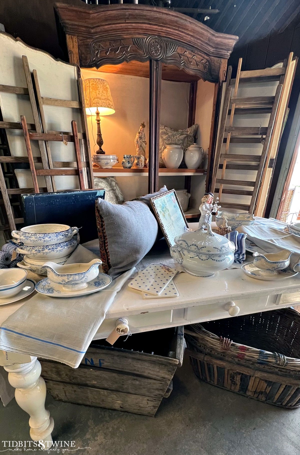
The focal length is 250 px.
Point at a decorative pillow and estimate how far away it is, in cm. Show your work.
Position in the image: (124, 234)
Edges: (115, 277), (130, 200)
Size in the image = sqrt((130 - 115)^2 + (277 - 200)^2) = 78 px
True size ≈ 28.4 cm
Depth = focal length * true size / size in the image = 250 * 28.4 / 78 = 91.0 cm
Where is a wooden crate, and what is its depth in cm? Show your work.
Position in the image: (120, 373)
Edges: (48, 389), (182, 358)
Size in the image = sqrt((182 - 48)^2 + (389 - 358)^2) = 138 px
True size ≈ 59.0 cm
Depth = focal length * true size / size in the image = 250 * 59.0 / 138 = 106.9 cm
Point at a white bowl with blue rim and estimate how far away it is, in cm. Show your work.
Position in the image: (44, 234)
Edges: (12, 236), (78, 231)
Size in the image = sqrt((78 - 12)^2 + (236 - 231)^2) = 66 px
True size ≈ 23.0 cm
Depth = focal length * true size / size in the image = 250 * 23.0 / 66 = 87.1 cm
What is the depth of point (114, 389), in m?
1.074
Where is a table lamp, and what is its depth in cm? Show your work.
Position in the image: (98, 104)
Edges: (95, 77), (102, 153)
Size in the image = sqrt((102 - 95)^2 + (153 - 77)^2) = 76 px
True size ≈ 55.7 cm
Depth = focal length * true size / size in the image = 250 * 55.7 / 76 = 183.2 cm
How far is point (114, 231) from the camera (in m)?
0.867
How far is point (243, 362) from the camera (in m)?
1.100
